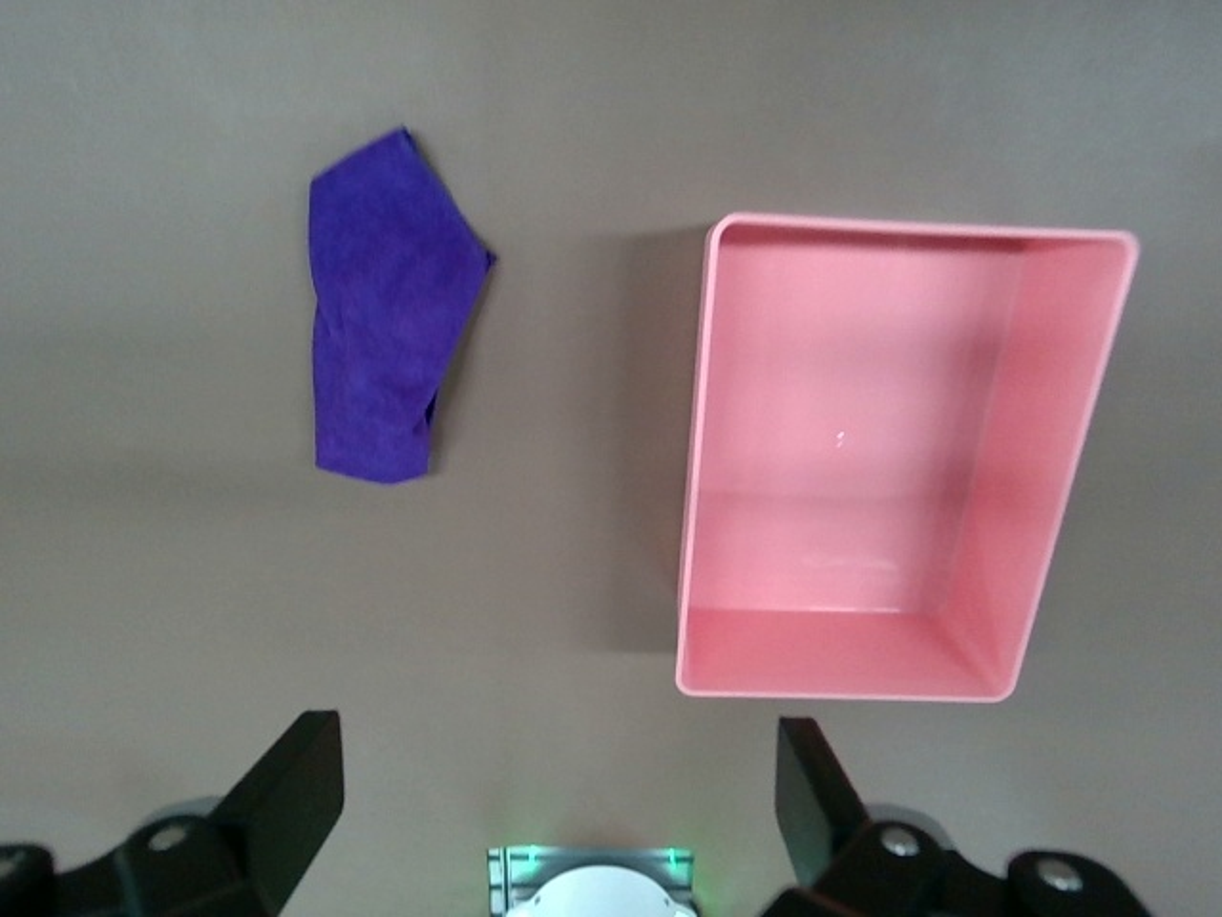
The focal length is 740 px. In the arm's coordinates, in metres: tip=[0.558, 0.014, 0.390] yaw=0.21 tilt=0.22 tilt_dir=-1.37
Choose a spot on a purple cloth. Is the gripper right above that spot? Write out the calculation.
Purple cloth: at (401, 266)
Spot straight below the gripper: (595, 366)
Offset right in the picture ≈ -0.126 m
Offset up in the picture ≈ 0.074 m
Picture right, in the arm's axes = (cos(yaw), sin(yaw)) = (cos(0.21), sin(0.21)) = (0.978, 0.208)
Picture up, in the arm's axes = (-sin(yaw), cos(yaw)) = (-0.208, 0.978)
Move = offset right * picture right + offset up * picture up = -0.126 * (0.978, 0.208) + 0.074 * (-0.208, 0.978) = (-0.139, 0.046) m
Goal = tip + move = (0.558, 0.014) + (-0.139, 0.046) = (0.419, 0.060) m
Length of the move = sqrt((-0.139)^2 + 0.046^2) = 0.146 m
Lined up (within 0.02 m)? 0.146 >= 0.02, so no
